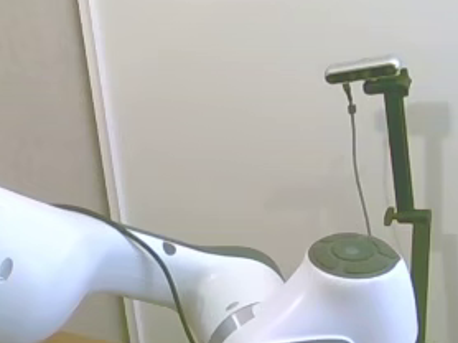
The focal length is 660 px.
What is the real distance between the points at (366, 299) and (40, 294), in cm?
24.2
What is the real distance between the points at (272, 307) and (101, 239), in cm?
14.3
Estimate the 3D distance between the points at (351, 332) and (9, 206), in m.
0.273
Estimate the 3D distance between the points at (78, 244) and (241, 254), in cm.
21.0
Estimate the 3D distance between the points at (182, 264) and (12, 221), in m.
0.202
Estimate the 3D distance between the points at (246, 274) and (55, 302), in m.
0.208
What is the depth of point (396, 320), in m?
0.505
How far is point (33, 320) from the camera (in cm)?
42.2
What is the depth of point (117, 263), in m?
0.544
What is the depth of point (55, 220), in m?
0.439
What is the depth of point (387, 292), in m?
0.493
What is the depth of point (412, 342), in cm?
52.7
